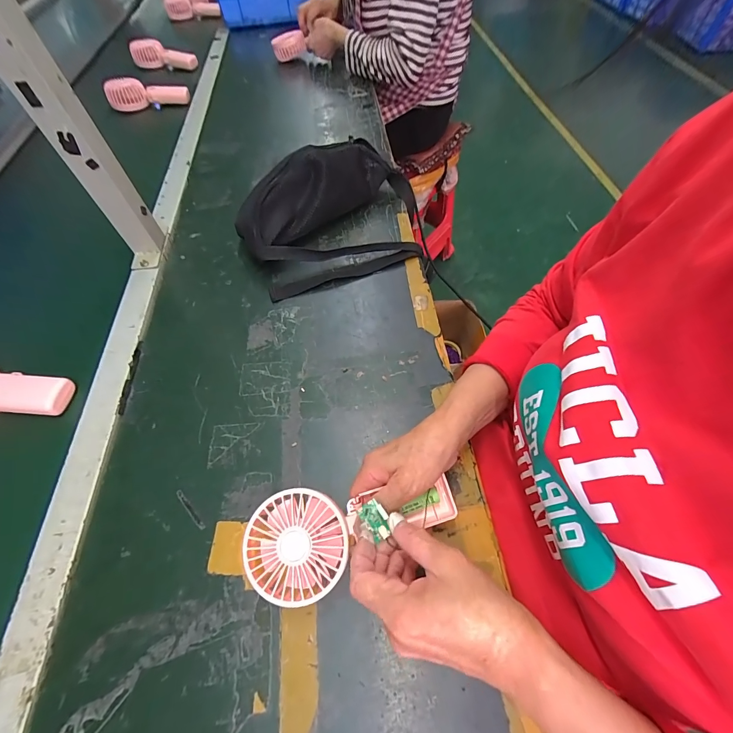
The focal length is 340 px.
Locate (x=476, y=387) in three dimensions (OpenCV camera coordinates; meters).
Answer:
(0.104, 0.020, 0.322)

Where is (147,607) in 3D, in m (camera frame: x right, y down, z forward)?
(-0.196, 0.216, 0.305)

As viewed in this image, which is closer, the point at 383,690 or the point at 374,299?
the point at 383,690

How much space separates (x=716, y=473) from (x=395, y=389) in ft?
0.91

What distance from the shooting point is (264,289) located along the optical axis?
500 mm

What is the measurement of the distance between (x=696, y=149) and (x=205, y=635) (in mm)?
487

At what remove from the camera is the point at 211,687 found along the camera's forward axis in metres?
0.28

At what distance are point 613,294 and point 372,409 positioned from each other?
0.25m

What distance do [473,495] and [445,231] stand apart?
1.19m

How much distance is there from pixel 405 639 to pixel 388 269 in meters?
0.43

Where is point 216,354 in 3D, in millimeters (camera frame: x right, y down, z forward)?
(-195, -15, 444)

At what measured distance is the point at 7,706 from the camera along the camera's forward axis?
0.27 m

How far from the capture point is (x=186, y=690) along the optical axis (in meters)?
0.28

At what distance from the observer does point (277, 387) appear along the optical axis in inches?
16.38

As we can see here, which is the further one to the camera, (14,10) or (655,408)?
(14,10)

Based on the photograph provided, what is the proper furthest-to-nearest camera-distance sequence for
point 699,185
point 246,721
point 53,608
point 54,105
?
point 54,105
point 53,608
point 246,721
point 699,185

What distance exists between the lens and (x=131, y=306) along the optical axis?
1.567 feet

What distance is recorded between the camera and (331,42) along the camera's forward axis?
0.86 m

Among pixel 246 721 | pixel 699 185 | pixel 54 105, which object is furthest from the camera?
pixel 54 105

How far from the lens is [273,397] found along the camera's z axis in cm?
41.0

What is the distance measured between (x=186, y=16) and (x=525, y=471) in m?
1.73

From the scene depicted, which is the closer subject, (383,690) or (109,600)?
(383,690)

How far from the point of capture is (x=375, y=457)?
1.014 feet
